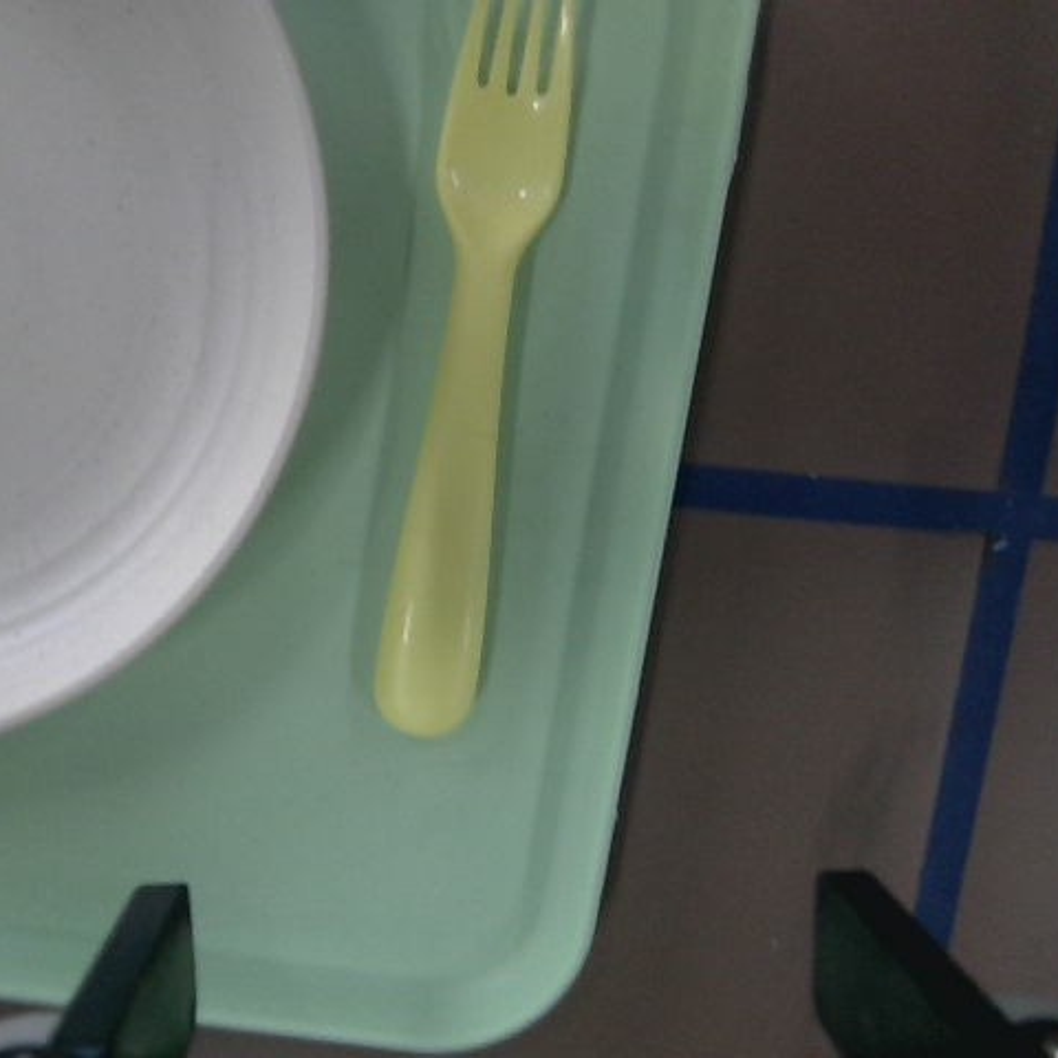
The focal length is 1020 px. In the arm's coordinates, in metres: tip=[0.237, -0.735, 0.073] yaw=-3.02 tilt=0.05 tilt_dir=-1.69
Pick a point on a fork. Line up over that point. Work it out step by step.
Fork: at (501, 153)
Going straight down, the gripper lands at: (475, 782)
Offset right in the picture ≈ 0.007 m
Offset up in the picture ≈ 0.132 m
Picture right, in the arm's axes = (cos(yaw), sin(yaw)) = (cos(-3.02), sin(-3.02)) = (-0.993, -0.121)
Picture up, in the arm's axes = (-sin(yaw), cos(yaw)) = (0.121, -0.993)
Move = offset right × picture right + offset up × picture up = 0.007 × (-0.993, -0.121) + 0.132 × (0.121, -0.993) = (0.009, -0.132) m
Target = tip + move = (0.237, -0.735) + (0.009, -0.132) = (0.246, -0.867) m
Distance to move = √(0.009² + (-0.132)²) = 0.132 m
Lined up already (within 0.02 m)? 0.132 ≥ 0.02, so no
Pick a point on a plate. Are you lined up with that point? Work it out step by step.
Plate: at (31, 225)
Going straight down, the gripper lands at: (475, 782)
Offset right in the picture ≈ -0.088 m
Offset up in the picture ≈ 0.120 m
Picture right, in the arm's axes = (cos(yaw), sin(yaw)) = (cos(-3.02), sin(-3.02)) = (-0.993, -0.121)
Picture up, in the arm's axes = (-sin(yaw), cos(yaw)) = (0.121, -0.993)
Move = offset right × picture right + offset up × picture up = -0.088 × (-0.993, -0.121) + 0.120 × (0.121, -0.993) = (0.102, -0.109) m
Target = tip + move = (0.237, -0.735) + (0.102, -0.109) = (0.339, -0.844) m
Distance to move = √(0.102² + (-0.109)²) = 0.149 m
Lined up (within 0.02 m)? 0.149 ≥ 0.02, so no
